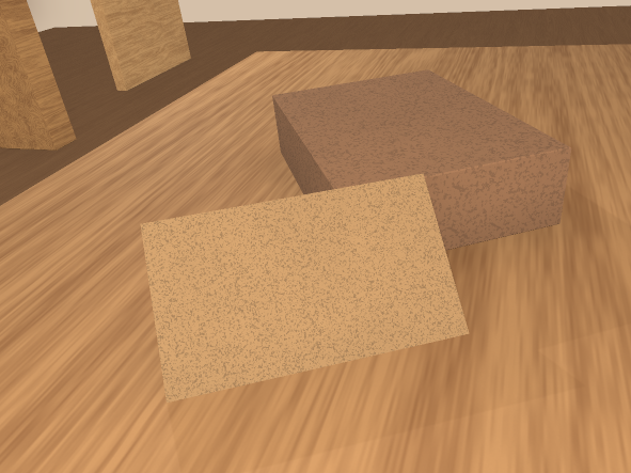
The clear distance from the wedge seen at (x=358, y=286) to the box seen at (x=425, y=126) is 0.8 cm.
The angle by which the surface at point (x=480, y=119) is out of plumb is 90 deg.
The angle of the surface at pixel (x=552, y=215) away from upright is 0 deg.
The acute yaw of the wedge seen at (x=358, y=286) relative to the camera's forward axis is 83 deg.
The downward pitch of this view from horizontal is 30 deg.
